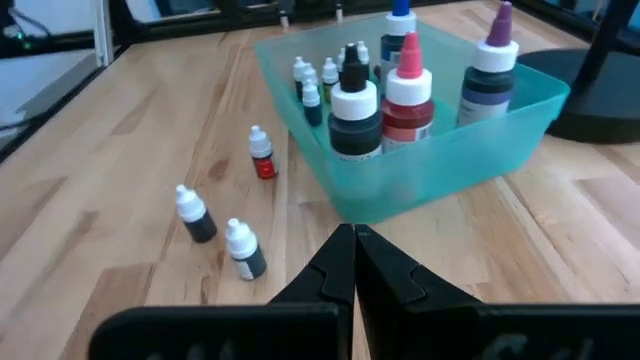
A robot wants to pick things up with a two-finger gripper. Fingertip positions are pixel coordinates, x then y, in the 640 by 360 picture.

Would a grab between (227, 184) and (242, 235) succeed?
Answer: No

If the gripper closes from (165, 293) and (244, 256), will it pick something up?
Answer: No

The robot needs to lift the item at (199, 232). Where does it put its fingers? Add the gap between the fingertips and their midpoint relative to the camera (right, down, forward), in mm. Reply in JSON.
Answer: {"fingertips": [[162, 234], [230, 208]], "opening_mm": 50, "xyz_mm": [-93, 29, 236]}

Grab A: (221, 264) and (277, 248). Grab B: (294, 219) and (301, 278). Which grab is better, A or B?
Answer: A

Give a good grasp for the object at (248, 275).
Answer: [[219, 272], [277, 244]]

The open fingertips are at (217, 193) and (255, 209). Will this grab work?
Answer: No

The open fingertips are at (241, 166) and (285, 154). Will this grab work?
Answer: Yes

